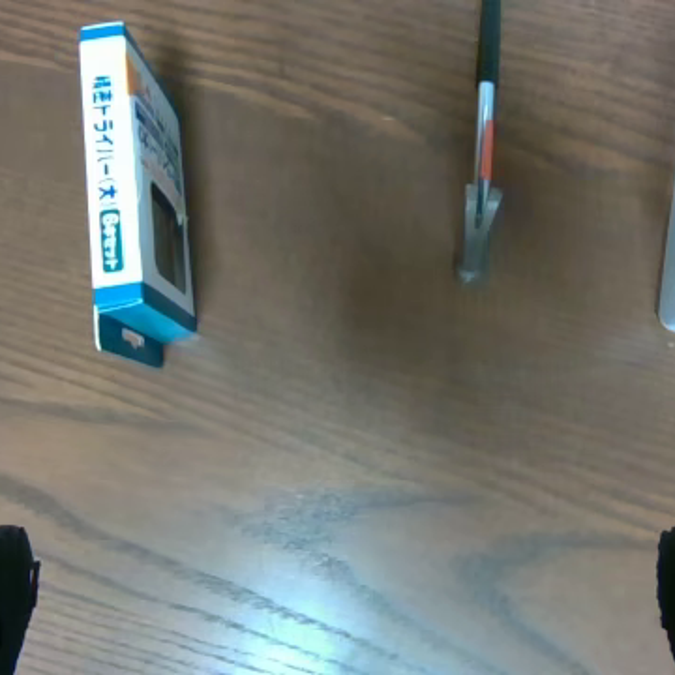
Euclidean distance to the blue-and-white box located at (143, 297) from fingertips ... 18.5cm.
